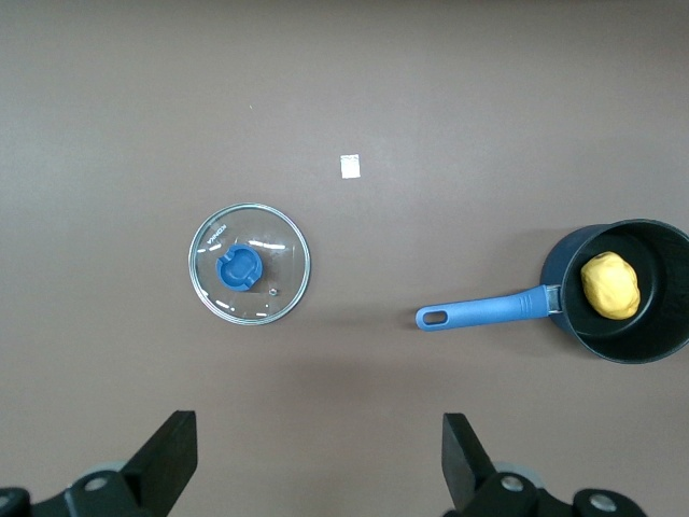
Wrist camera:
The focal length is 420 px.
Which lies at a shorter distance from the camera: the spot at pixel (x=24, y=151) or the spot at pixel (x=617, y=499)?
the spot at pixel (x=617, y=499)
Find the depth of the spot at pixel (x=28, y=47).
approx. 58.0 centimetres
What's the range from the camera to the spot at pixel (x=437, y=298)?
approx. 57.3 centimetres
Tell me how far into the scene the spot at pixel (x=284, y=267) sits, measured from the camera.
approx. 58.1 centimetres
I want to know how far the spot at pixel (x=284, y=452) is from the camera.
approx. 59.9 centimetres
